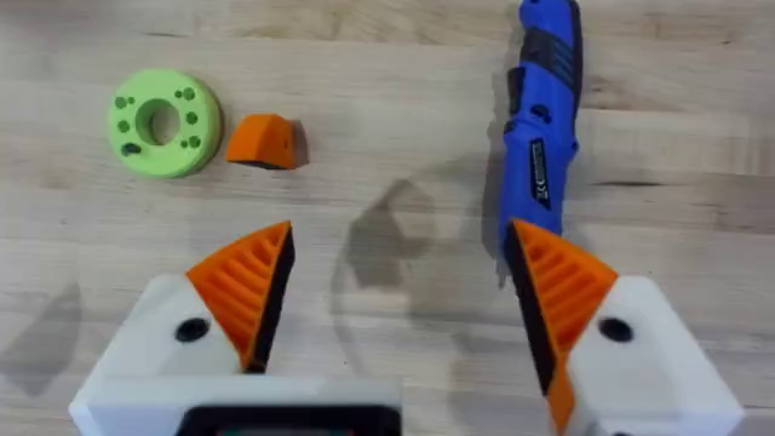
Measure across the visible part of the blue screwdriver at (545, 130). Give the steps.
Real size: about 5.1 cm
Opposite edges: (504, 128), (576, 133)
Apparent size = sqrt((576 - 504)^2 + (133 - 128)^2) = 72 px
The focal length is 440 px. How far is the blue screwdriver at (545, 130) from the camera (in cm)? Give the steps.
Depth = focal length * real size / apparent size = 440 * 5.1 / 72 = 31.2 cm
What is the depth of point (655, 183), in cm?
35.6
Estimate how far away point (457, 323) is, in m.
0.37
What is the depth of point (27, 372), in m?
0.39
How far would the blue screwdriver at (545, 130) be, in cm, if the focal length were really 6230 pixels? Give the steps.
Depth = focal length * real size / apparent size = 6230 * 5.1 / 72 = 441.3 cm
